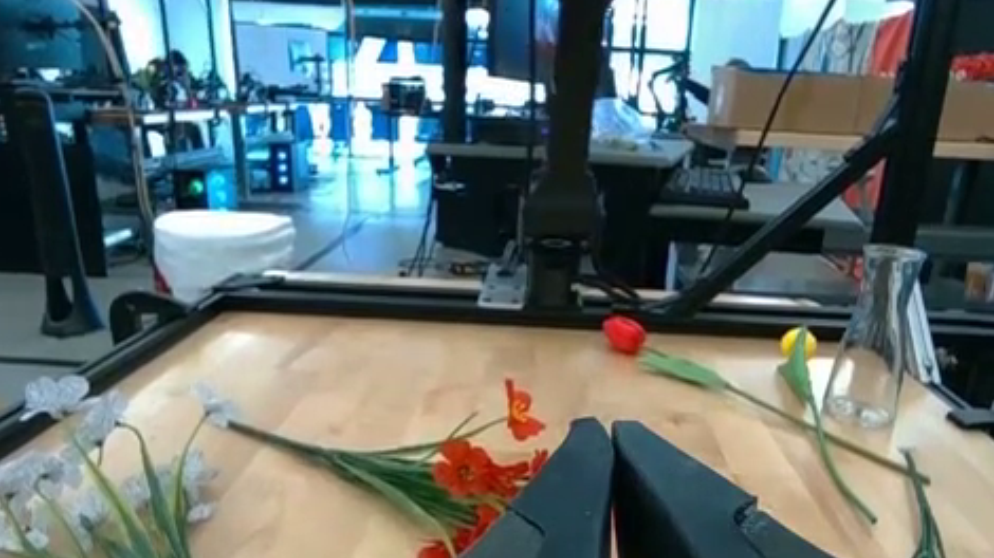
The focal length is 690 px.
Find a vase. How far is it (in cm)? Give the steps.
Position in the image: (872, 349)
Endpoints: (848, 327), (907, 342)
Span in the image = √((907 - 848)² + (342 - 327)²) = 61 px
Physical span ≈ 4.8 cm
Depth = focal length × physical span / span in the image = 690 × 4.8 / 61 = 54.3 cm
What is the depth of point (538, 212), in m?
0.70
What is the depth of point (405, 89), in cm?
445.7
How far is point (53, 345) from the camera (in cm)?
277.3
